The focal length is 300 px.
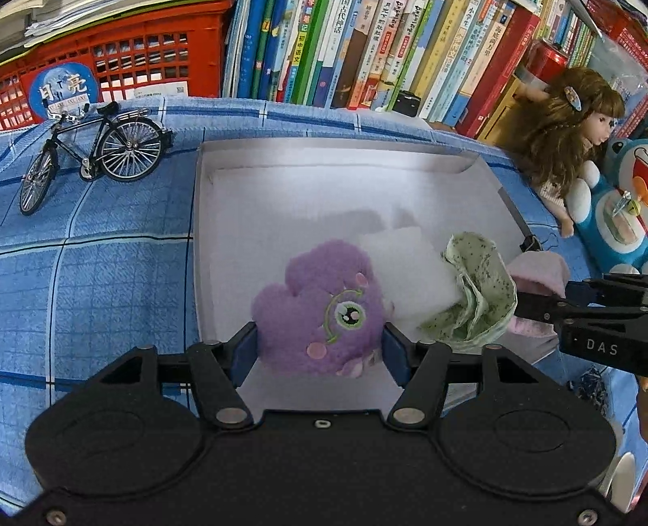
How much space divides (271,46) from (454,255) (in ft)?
0.847

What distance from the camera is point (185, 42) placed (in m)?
0.205

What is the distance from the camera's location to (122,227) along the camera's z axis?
0.643ft

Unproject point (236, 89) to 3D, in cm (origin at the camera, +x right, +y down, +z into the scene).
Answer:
(-9.3, -18.1, 28.5)

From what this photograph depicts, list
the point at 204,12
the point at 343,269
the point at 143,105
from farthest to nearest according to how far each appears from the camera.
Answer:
the point at 143,105, the point at 204,12, the point at 343,269

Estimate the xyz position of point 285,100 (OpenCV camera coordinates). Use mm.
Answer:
(-43, -180, 318)

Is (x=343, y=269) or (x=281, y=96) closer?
(x=343, y=269)

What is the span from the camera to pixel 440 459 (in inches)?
1.75

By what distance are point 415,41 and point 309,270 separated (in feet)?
1.076

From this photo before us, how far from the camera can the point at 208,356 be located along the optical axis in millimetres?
88

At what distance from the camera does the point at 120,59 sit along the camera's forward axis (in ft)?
0.642

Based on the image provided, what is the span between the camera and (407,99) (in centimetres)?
37.4

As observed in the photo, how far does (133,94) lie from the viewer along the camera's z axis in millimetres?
231

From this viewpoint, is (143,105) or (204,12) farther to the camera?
(143,105)

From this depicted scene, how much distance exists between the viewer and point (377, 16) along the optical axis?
10.01 inches

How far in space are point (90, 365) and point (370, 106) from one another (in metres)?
0.412

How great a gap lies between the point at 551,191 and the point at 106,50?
0.564 meters
